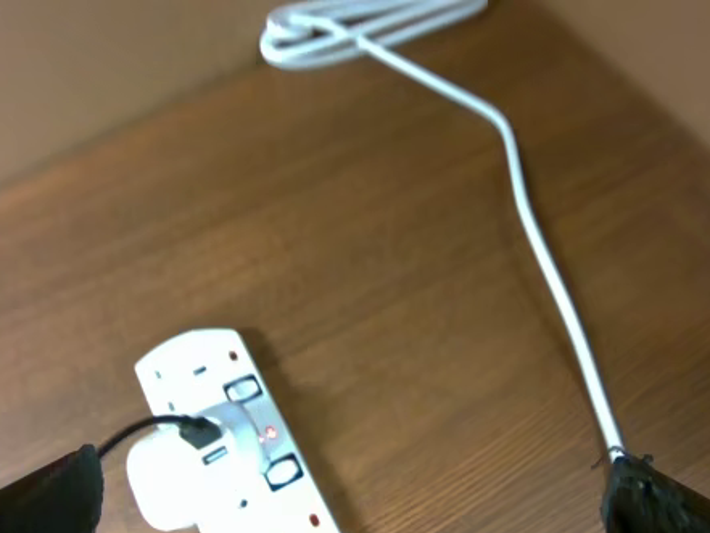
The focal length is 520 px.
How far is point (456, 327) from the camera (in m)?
0.35
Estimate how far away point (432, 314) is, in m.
0.35
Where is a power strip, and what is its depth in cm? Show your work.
Location: (235, 485)
Opposite edges: (146, 518), (295, 443)
Apparent span = √((295 − 146)² + (518 − 443)²) = 167 px
Physical span ≈ 8.6 cm
Depth = focal length × physical span / apparent span = 520 × 8.6 / 167 = 26.8 cm
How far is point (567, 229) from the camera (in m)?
0.37
